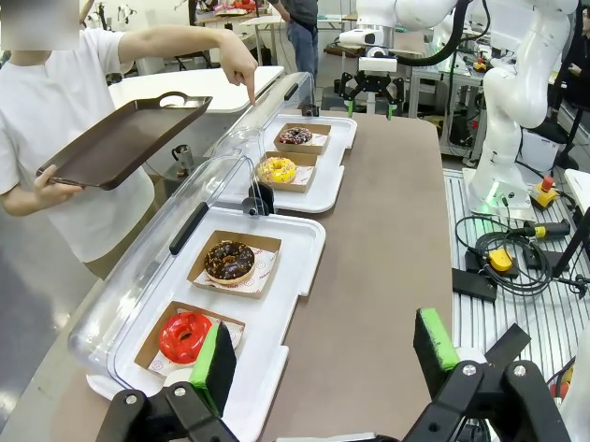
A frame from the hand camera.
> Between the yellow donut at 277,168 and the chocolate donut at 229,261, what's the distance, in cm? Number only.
31.4
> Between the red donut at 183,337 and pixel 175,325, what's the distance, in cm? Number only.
2.3
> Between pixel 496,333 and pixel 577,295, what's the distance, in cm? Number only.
32.0
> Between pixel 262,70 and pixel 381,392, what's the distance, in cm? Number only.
162.5
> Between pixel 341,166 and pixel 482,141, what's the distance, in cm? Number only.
190.6
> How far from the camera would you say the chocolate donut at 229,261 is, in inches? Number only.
23.6
